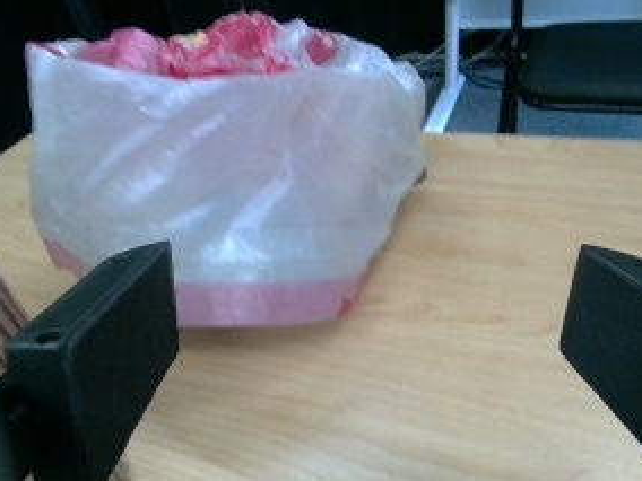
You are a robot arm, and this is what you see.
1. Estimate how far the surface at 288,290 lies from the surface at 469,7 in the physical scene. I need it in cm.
Approx. 171.6 cm.
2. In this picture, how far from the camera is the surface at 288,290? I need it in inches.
Approx. 11.7 in.
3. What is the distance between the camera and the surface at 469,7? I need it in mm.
Approx. 1701 mm.
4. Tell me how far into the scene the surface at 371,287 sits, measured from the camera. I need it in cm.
Approx. 37.6 cm.
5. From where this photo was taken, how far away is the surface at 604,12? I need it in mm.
Approx. 1639 mm.
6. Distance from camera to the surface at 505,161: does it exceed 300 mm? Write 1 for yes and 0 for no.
1
